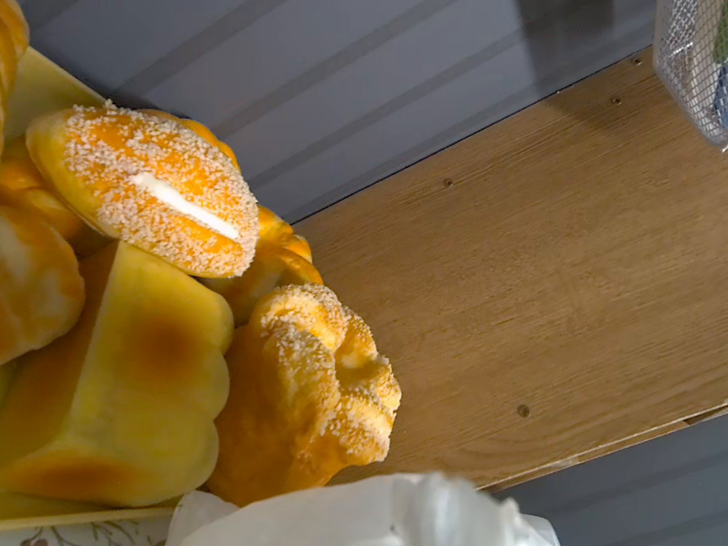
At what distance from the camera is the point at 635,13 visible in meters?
0.32

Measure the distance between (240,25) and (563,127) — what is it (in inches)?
9.93

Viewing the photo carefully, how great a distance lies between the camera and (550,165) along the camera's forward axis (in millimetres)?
357

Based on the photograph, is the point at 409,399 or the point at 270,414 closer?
the point at 270,414

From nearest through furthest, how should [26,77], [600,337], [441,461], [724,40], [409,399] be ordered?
[724,40] < [26,77] < [600,337] < [441,461] < [409,399]

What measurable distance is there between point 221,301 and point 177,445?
2.94 inches

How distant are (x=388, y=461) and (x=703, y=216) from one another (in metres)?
0.28

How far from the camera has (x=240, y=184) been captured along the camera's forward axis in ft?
0.84

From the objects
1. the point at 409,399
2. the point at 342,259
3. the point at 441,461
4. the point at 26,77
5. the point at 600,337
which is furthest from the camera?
the point at 342,259

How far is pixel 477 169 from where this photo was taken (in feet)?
1.27

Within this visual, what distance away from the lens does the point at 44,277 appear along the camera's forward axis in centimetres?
19.5

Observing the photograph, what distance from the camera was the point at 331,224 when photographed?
0.45 m

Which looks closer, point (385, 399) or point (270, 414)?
point (270, 414)

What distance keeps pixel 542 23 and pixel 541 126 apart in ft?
0.26

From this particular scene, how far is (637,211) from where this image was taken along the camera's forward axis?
0.31 meters

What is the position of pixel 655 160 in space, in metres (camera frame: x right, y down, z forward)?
(0.222, -0.080, 0.317)

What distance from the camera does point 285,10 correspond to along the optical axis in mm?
287

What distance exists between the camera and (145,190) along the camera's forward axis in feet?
0.71

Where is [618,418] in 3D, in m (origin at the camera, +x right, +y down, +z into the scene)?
(0.168, 0.089, 0.278)

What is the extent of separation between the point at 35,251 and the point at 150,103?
0.545 feet

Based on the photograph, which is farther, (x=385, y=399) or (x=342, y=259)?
(x=342, y=259)

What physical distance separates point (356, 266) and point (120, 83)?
20.6cm

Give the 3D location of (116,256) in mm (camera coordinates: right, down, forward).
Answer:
(-106, -7, 221)
